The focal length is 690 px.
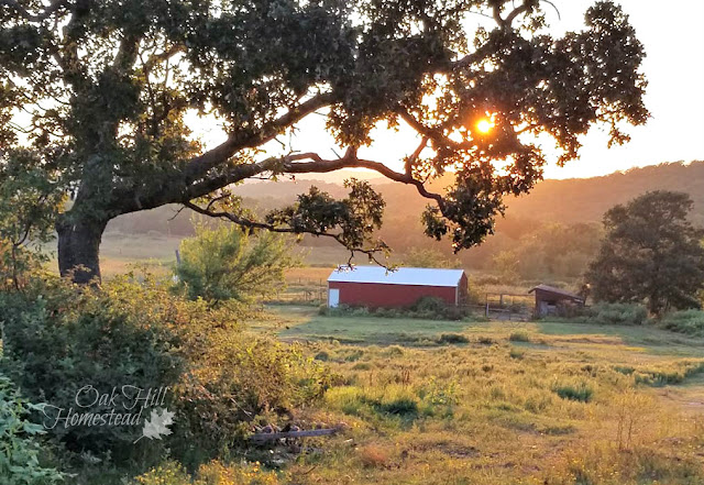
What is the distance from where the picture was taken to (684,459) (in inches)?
366

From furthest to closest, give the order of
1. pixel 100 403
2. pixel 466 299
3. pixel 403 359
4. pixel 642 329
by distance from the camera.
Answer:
pixel 466 299 > pixel 642 329 > pixel 403 359 > pixel 100 403

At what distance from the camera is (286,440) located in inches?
391

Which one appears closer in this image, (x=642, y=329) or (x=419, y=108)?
(x=419, y=108)

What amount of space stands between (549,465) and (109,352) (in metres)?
5.66

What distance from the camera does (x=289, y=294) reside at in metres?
68.8

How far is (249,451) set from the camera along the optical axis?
9266mm

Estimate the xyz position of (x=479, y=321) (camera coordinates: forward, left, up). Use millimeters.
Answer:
(49938, -9171, -5717)

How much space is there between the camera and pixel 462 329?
4362cm

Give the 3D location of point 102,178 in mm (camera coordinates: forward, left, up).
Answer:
(9312, 3354, 859)

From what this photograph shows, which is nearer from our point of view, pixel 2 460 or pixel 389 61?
pixel 2 460

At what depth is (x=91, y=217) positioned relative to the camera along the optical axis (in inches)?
426

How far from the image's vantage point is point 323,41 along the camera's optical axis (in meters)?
9.09

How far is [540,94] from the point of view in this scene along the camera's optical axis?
9.70 m

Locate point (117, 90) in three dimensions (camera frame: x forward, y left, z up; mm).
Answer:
(9828, 3336, 2157)

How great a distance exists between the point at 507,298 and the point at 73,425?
63202 mm

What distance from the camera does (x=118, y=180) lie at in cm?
1016

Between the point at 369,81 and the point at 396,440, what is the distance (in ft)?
17.5

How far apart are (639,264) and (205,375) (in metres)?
49.1

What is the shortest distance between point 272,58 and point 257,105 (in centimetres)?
91

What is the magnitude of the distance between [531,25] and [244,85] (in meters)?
4.39

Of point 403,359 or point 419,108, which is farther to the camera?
point 403,359

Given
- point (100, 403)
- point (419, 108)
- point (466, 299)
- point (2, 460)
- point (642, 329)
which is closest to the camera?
point (2, 460)
